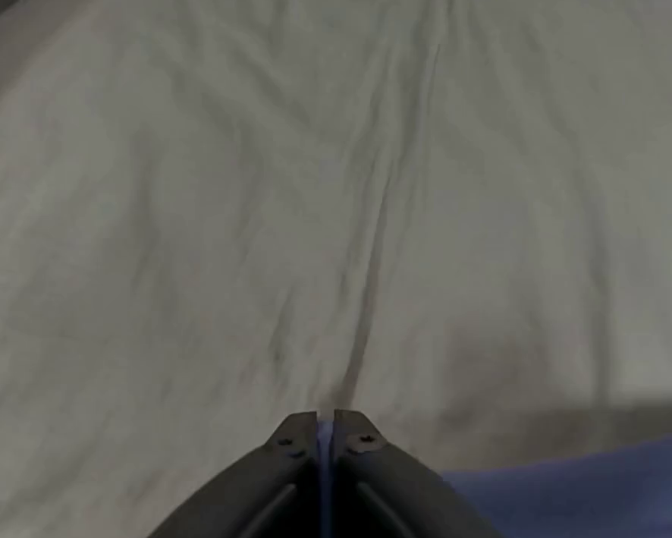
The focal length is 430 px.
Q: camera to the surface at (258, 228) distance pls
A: 24.0 cm
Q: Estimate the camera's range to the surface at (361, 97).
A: 30.3 cm
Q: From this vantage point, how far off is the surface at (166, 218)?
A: 24.1 cm
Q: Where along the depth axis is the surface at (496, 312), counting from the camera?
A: 22.1 cm
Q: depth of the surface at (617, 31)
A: 42.4 cm
